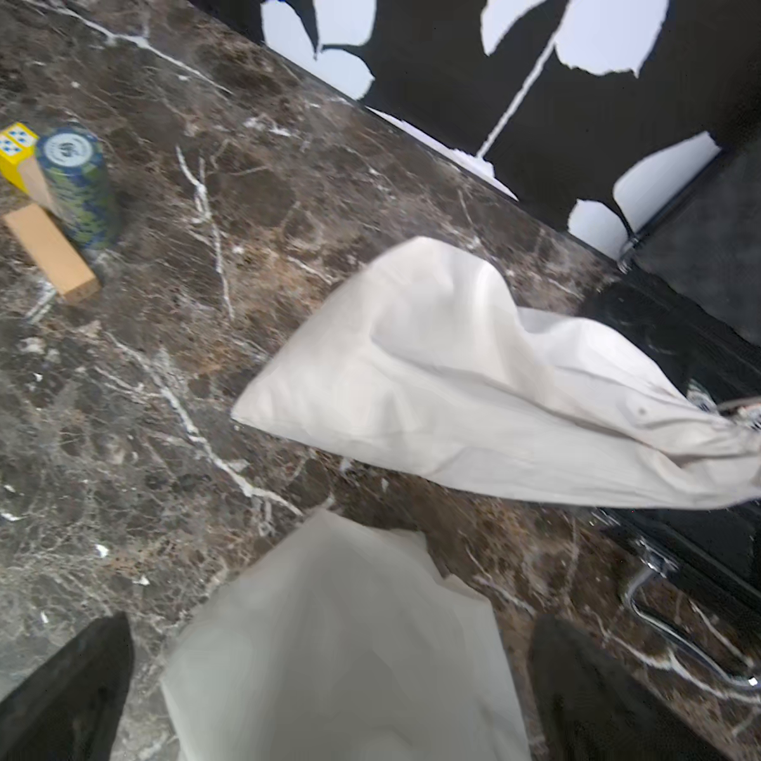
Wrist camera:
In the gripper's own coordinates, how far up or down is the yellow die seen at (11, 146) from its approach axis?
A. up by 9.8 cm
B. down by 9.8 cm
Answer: A
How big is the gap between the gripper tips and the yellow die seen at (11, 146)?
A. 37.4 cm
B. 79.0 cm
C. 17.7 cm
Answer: A
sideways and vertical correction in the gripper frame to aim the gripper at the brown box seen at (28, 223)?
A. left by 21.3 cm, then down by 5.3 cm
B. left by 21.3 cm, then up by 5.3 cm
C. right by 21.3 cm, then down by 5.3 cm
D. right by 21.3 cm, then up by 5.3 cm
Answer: B
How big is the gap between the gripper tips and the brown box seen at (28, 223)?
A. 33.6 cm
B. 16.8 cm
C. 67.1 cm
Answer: A
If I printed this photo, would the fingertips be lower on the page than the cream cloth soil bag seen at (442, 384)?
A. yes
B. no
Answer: A
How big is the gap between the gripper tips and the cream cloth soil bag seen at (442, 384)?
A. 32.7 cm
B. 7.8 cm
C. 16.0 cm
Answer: C
